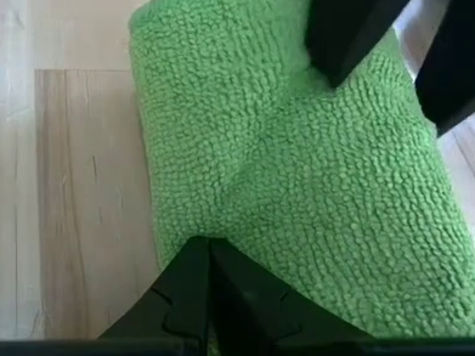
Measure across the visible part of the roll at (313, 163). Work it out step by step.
Real span ≈ 7.3 cm
Edge pixels: (149, 185), (438, 147)
Apparent span = √((438 − 149)² + (185 − 147)²) = 291 px
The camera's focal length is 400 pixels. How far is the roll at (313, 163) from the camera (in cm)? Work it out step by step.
Distance from the camera = focal length × real span / apparent span = 400 × 7.3 / 291 = 10.0 cm
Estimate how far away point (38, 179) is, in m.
0.110
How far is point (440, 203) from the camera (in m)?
0.092
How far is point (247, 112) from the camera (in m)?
0.100
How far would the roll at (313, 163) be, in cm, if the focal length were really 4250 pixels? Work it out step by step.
Distance from the camera = focal length × real span / apparent span = 4250 × 7.3 / 291 = 106.6 cm
